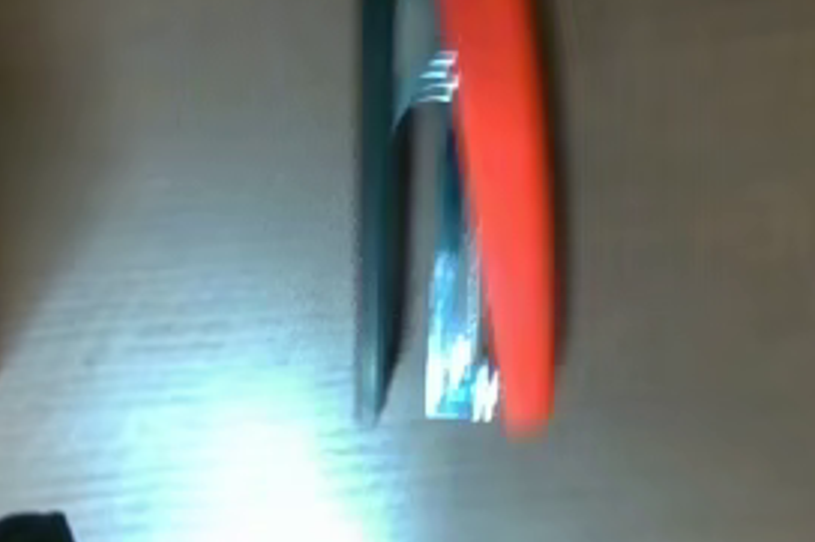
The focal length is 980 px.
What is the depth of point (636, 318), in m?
0.215
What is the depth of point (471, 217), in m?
0.190
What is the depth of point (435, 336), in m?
0.201
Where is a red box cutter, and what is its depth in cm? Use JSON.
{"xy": [450, 52], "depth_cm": 17.9}
